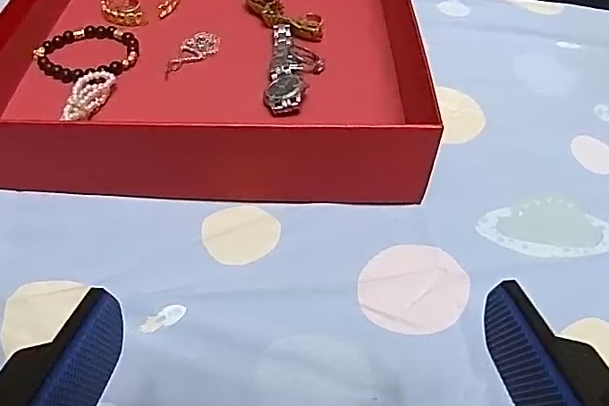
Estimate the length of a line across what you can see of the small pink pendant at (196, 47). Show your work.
Physical span ≈ 3.4 cm
Edge pixels: (170, 60), (218, 37)
Apparent span = √((218 − 170)² + (60 − 37)²) = 53 px
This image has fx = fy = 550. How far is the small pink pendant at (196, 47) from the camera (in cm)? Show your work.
Depth = focal length × physical span ÷ apparent span = 550 × 3.4 ÷ 53 = 35.3 cm
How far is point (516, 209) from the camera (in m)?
0.251
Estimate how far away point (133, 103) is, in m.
0.305
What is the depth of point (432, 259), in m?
0.232
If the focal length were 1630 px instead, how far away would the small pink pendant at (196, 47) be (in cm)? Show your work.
Depth = focal length × physical span ÷ apparent span = 1630 × 3.4 ÷ 53 = 104.6 cm
